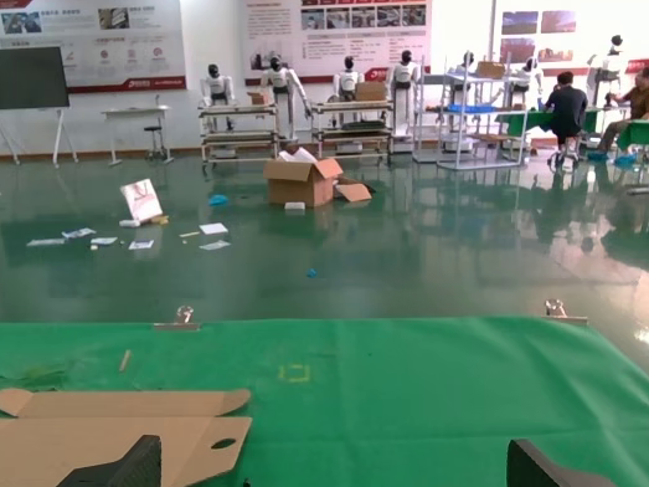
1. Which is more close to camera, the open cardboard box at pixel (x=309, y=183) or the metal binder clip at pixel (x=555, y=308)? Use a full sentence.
Looking at the open cardboard box at pixel (x=309, y=183) and the metal binder clip at pixel (x=555, y=308), what sits nearer the lens is the metal binder clip.
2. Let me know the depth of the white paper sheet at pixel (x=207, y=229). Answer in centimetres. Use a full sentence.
Relative to the camera, the white paper sheet at pixel (x=207, y=229) sits at a depth of 418.1 cm.
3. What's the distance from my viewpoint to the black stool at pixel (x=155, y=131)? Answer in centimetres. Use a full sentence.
The black stool at pixel (x=155, y=131) has a depth from the camera of 737.7 cm.
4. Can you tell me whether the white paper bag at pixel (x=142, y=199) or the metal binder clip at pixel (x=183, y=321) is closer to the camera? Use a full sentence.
Looking at the white paper bag at pixel (x=142, y=199) and the metal binder clip at pixel (x=183, y=321), what sits nearer the lens is the metal binder clip.
